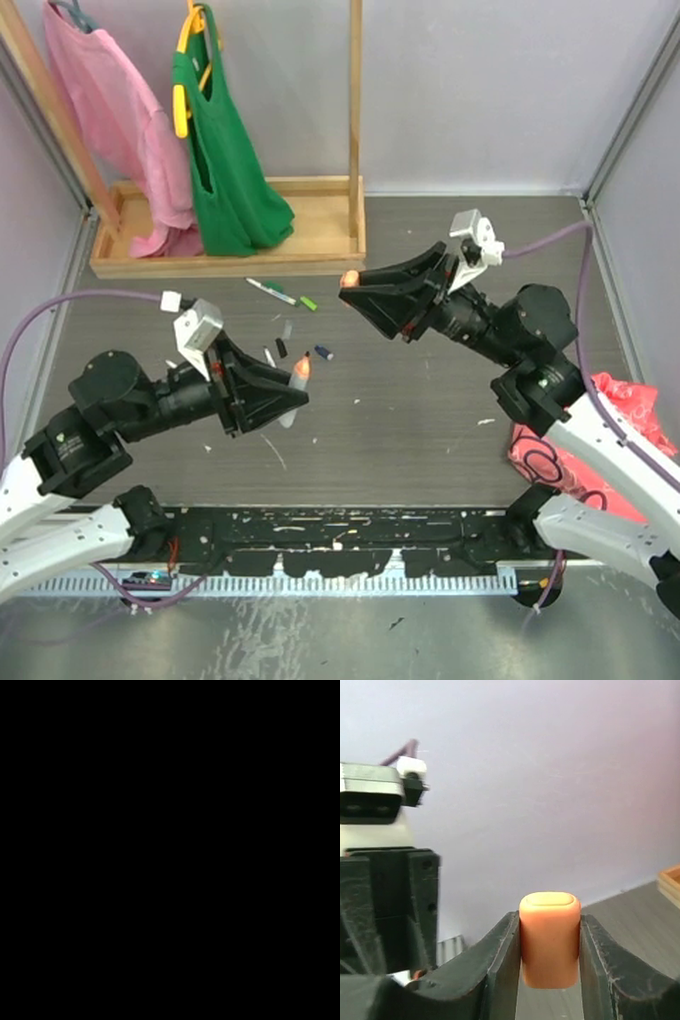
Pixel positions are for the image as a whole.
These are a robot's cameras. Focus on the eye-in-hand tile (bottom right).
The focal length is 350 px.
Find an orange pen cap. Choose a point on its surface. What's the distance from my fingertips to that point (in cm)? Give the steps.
Where the fingertips would meet: at (550, 920), depth ~ 14.9 cm
Orange pen cap: at (549, 938), depth ~ 13.2 cm
Forward = object depth - fingertip depth = 13.2 - 14.9 = -1.7 cm
Right of the fingertips ~ 0.0 cm
Down from the fingertips ~ 0.5 cm
Distance = sqrt(forward**2 + right**2 + down**2) = sqrt((-1.7)**2 + 0.0**2 + 0.5**2) = 1.8 cm
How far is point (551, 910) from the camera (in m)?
0.129
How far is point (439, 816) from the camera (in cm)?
73.4
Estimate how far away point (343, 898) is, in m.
0.222
